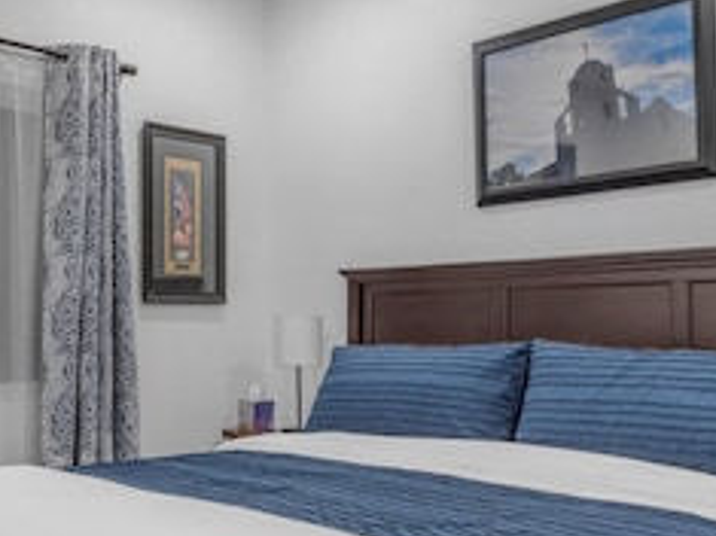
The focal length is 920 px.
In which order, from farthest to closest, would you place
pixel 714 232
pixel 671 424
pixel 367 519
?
pixel 714 232
pixel 671 424
pixel 367 519

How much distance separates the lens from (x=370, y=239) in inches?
155

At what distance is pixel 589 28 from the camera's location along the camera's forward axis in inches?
129

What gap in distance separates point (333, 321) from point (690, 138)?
1.63 metres

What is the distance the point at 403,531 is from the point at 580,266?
68.5 inches

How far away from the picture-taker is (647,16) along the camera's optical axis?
314 cm

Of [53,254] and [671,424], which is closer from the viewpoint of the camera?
[671,424]

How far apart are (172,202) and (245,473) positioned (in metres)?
1.85

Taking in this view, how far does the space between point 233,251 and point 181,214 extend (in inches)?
14.3

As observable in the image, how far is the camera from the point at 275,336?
12.3 ft

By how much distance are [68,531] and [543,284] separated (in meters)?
2.11

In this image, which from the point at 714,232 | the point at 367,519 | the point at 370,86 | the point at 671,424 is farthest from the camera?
the point at 370,86

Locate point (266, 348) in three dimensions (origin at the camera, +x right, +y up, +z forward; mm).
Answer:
(-446, -387, 4293)

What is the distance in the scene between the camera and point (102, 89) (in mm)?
3498

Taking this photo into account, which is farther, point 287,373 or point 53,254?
point 287,373

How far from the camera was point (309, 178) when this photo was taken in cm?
417

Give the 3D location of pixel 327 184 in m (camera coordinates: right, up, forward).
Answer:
(-0.15, 0.36, 4.09)

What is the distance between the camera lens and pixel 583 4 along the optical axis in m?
3.33

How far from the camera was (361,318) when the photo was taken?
3833 millimetres

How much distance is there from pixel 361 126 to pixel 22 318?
1.64m

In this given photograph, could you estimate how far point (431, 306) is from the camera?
3584mm

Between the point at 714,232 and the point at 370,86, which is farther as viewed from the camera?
the point at 370,86

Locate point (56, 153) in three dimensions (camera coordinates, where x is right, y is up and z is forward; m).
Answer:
(-1.15, 0.43, 3.38)
